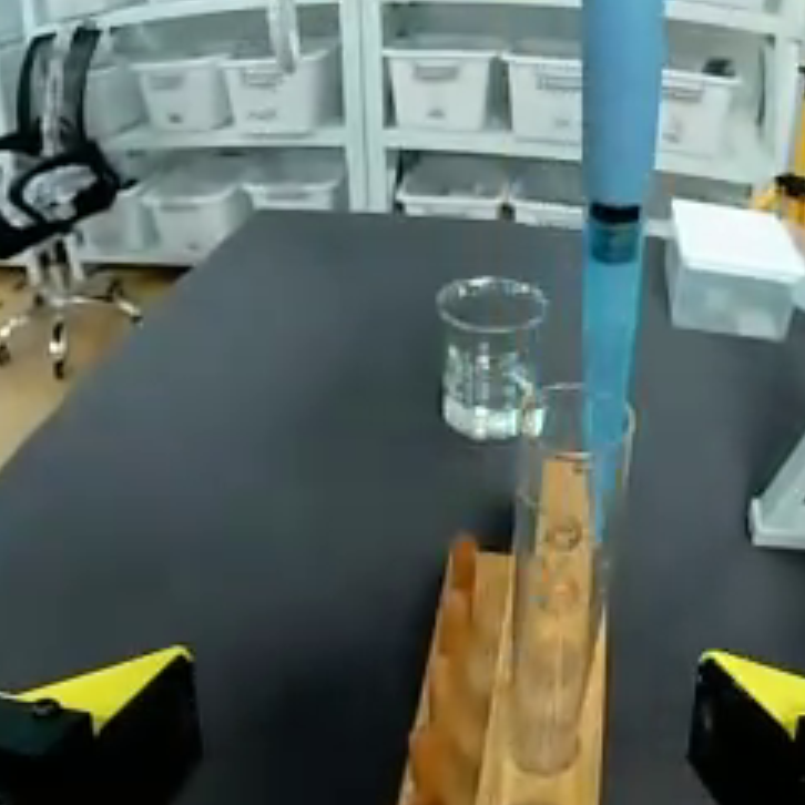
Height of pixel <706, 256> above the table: 0.062 m.
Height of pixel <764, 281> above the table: 0.051 m.
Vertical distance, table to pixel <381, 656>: 0.000 m.
